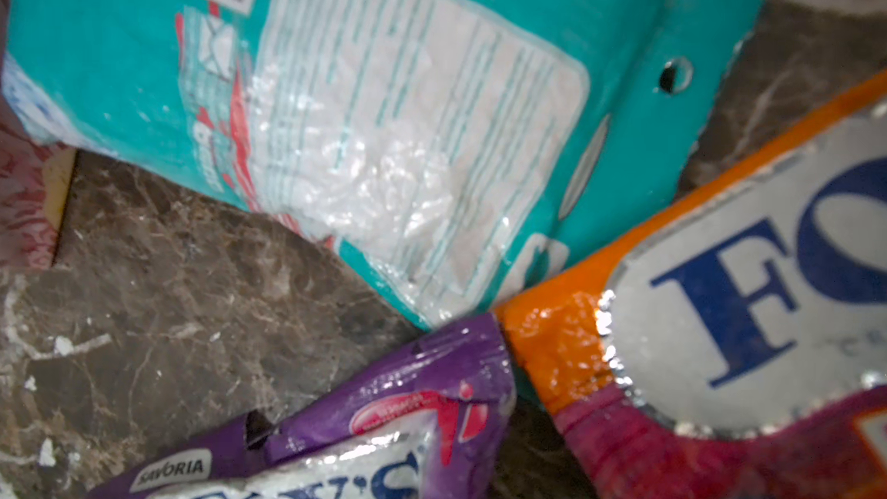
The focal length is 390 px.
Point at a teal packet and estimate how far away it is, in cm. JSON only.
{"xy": [452, 104], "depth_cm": 7.0}
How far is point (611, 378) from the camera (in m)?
0.071
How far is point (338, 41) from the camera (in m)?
0.069
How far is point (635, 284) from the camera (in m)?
0.067
